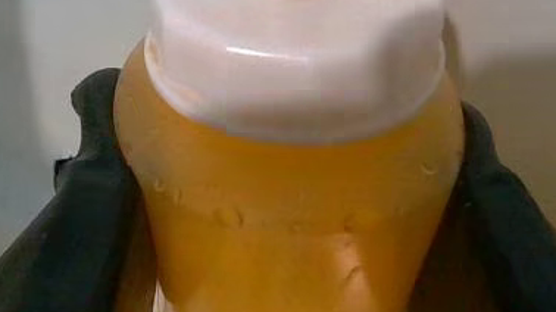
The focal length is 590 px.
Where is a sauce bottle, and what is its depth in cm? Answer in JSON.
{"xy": [290, 112], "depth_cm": 6.0}
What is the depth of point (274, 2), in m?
0.063
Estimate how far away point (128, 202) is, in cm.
6.5
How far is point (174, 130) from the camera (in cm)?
6.7
